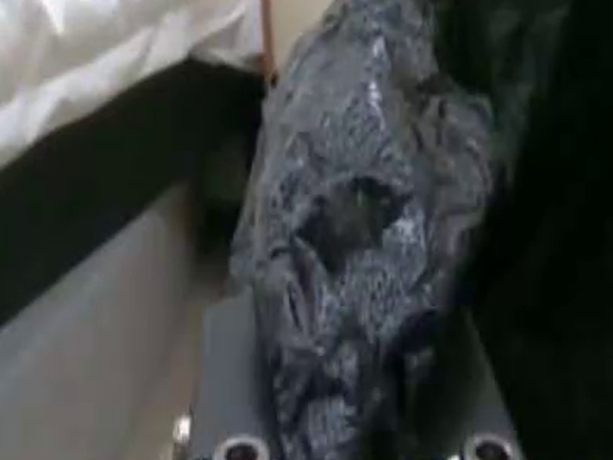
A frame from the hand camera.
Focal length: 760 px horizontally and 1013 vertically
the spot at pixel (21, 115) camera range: 56 cm
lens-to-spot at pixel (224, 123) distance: 109 cm
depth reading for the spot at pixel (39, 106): 58 cm
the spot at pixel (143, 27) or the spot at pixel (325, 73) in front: The spot at pixel (325, 73)
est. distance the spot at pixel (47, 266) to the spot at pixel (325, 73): 59 cm
